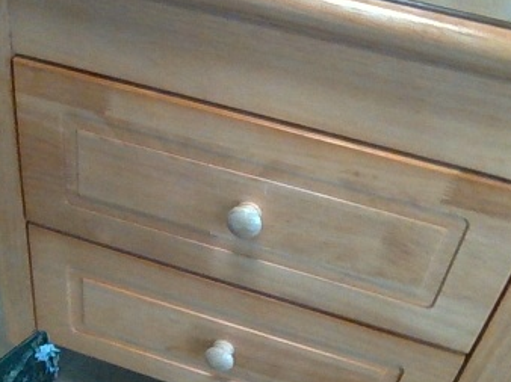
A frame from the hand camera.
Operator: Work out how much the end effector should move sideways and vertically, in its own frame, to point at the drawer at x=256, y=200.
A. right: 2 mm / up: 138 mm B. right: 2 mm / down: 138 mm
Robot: B
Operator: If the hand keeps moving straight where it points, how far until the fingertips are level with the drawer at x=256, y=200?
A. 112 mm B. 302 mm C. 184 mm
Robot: B
